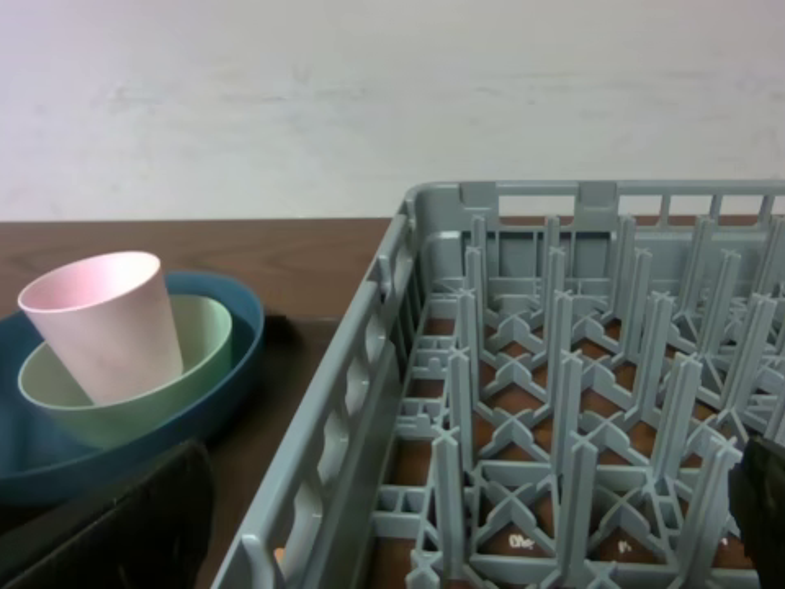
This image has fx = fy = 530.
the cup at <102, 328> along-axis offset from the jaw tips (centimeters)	19
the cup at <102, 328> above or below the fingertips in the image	above
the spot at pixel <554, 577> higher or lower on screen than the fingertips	lower
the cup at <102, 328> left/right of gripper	left
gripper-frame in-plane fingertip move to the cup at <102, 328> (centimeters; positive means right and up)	[-21, -7]
